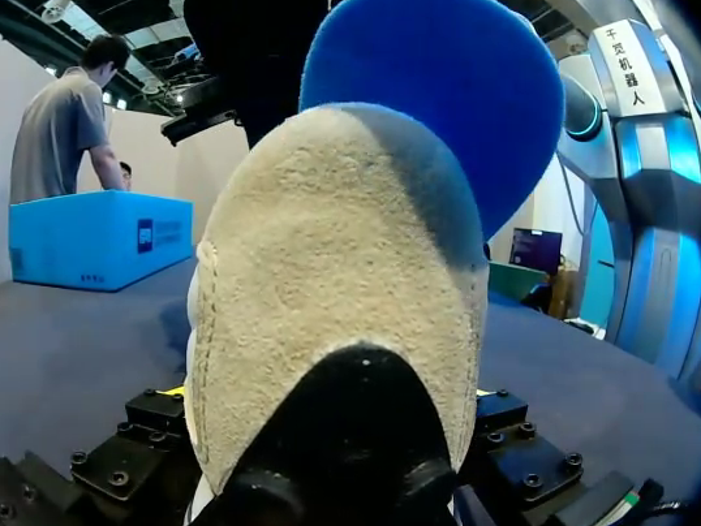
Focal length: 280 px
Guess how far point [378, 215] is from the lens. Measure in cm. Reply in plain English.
From the lens, point [378, 215] is about 5.8 cm away.

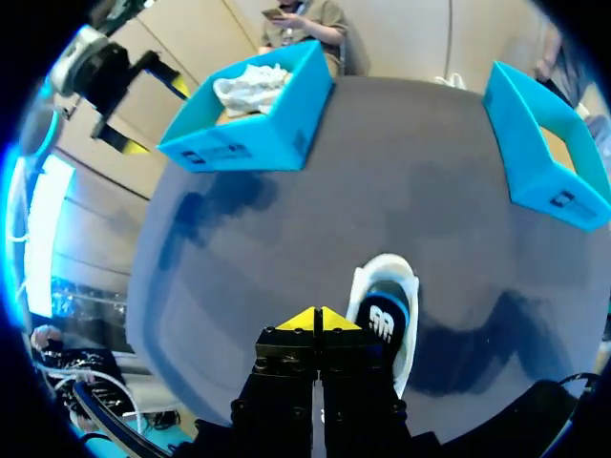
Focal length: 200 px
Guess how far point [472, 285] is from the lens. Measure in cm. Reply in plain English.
From the lens, point [472, 285] is about 23.2 cm away.

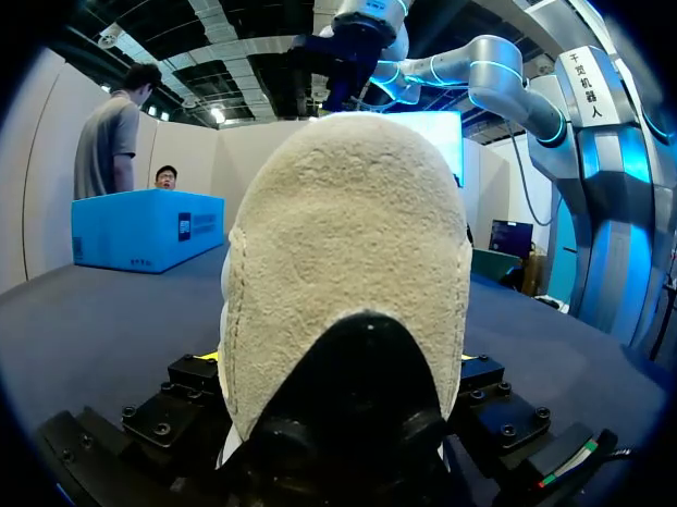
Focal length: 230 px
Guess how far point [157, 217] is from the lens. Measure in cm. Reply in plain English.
From the lens, point [157, 217] is about 28.3 cm away.

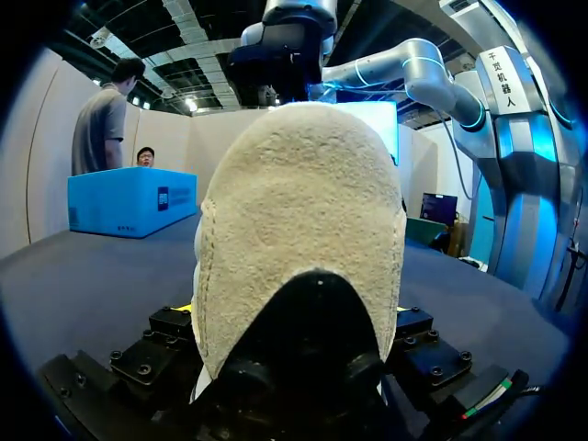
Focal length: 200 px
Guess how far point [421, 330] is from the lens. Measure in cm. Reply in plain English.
From the lens, point [421, 330] is about 7.5 cm away.

